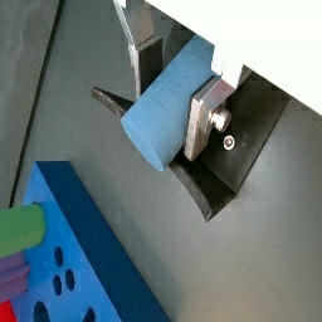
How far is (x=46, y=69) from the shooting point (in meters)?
0.331

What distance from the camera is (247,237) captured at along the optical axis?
0.171 metres

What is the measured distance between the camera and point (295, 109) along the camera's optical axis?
152 millimetres

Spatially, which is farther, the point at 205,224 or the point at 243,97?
the point at 205,224

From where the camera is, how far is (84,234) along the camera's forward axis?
8.90 inches

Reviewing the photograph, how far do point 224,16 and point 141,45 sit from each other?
77 mm

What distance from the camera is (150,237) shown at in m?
0.224

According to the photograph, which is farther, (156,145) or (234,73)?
(156,145)

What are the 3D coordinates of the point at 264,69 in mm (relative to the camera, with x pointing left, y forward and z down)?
(-37, 68, -24)

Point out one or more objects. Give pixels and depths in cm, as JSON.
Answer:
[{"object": "fixture", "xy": [224, 170], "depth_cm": 17.4}, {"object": "board", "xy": [76, 252], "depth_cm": 21.5}]

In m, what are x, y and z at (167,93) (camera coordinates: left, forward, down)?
(-0.007, 0.129, -0.034)

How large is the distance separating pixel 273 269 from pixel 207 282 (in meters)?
0.058

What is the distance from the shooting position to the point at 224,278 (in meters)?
0.181

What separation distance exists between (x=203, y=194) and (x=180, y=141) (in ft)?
0.095

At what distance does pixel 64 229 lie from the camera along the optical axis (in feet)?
0.741

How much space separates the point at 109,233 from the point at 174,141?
0.535 ft

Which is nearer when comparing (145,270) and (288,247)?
(288,247)

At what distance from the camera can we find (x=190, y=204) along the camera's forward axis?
19.8 cm
